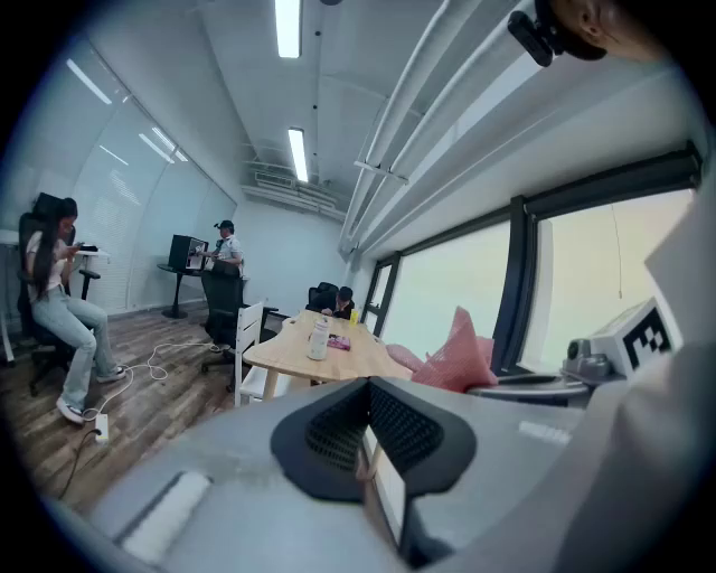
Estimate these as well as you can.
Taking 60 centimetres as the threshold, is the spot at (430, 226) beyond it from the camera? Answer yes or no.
Yes

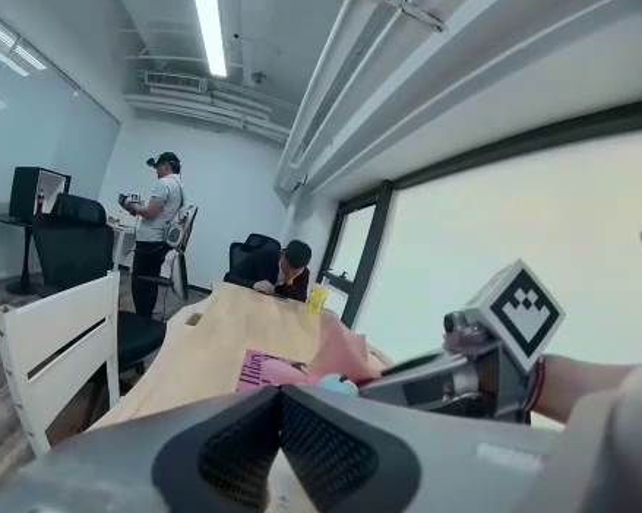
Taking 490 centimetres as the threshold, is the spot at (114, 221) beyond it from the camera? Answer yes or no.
No

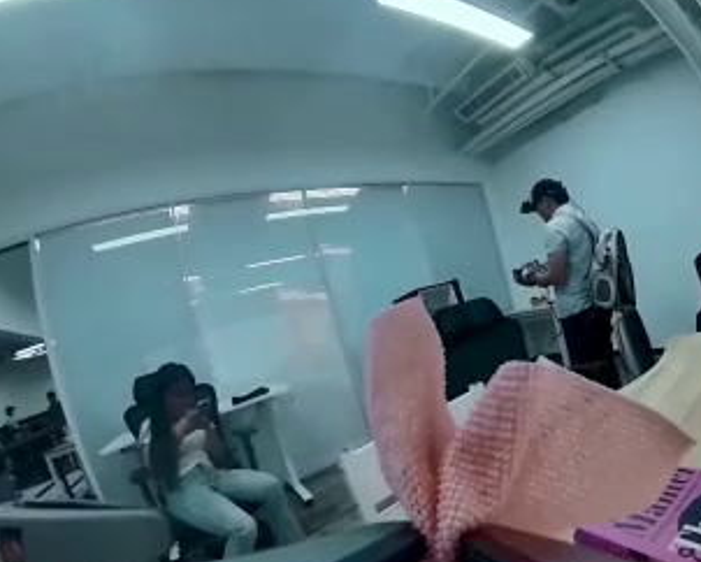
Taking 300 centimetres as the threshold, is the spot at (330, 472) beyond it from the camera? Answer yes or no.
No

